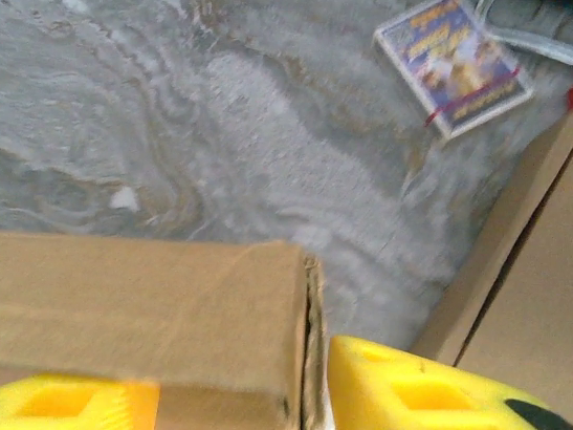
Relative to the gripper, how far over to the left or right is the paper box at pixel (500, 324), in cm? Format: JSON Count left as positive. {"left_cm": -12.2}
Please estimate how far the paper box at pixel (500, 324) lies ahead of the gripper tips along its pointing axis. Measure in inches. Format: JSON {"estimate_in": 3.1}
